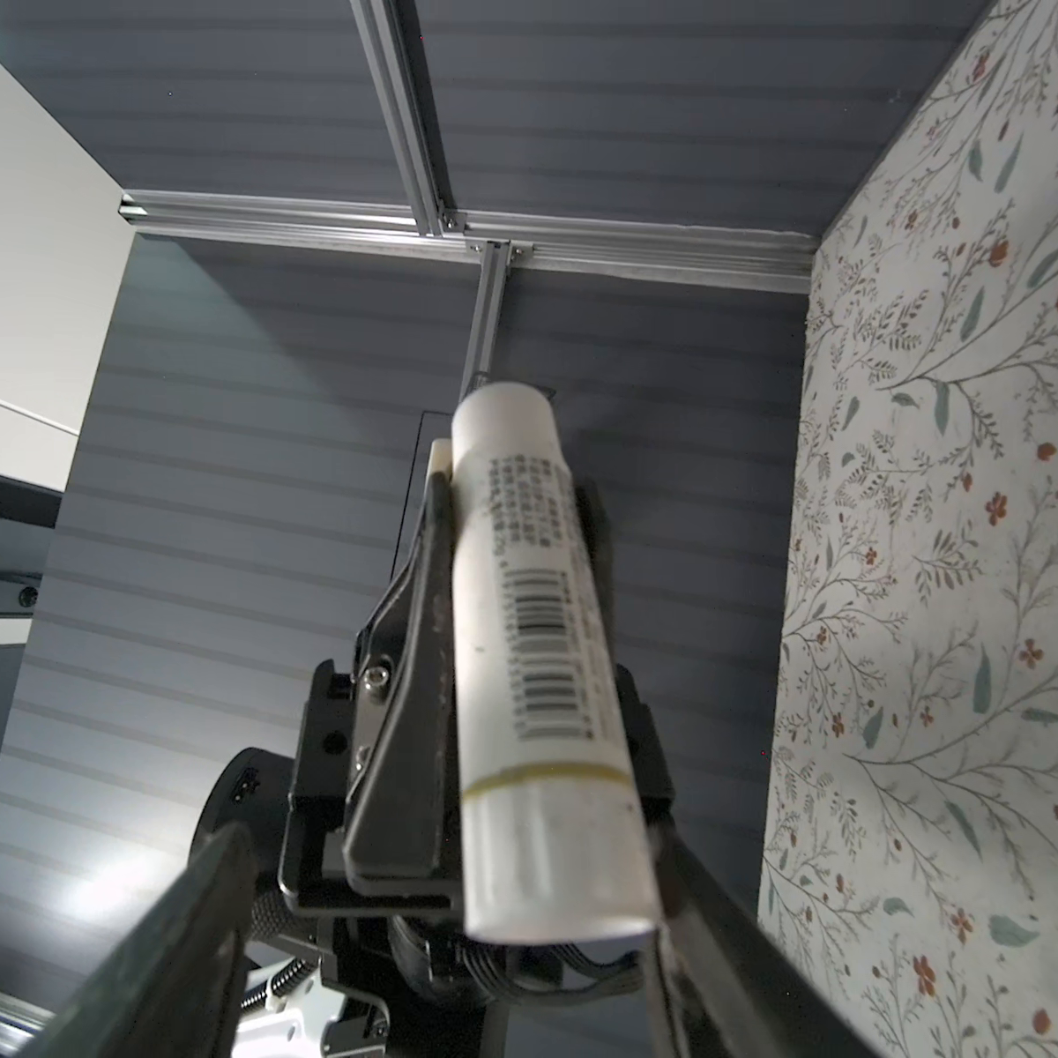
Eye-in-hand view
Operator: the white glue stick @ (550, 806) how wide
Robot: 24 millimetres
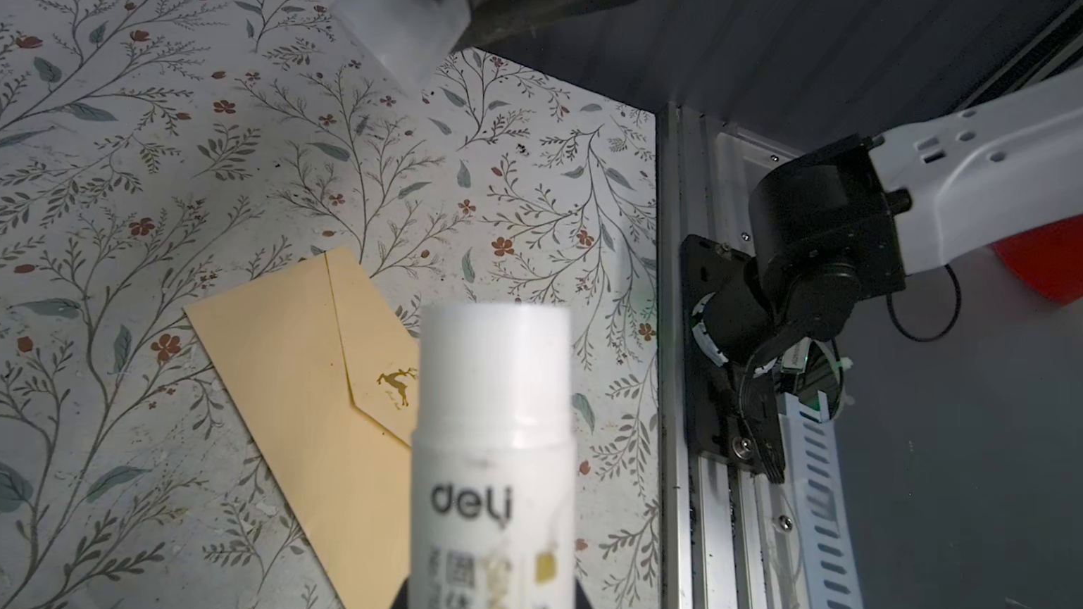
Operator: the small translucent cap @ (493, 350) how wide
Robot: 21 millimetres
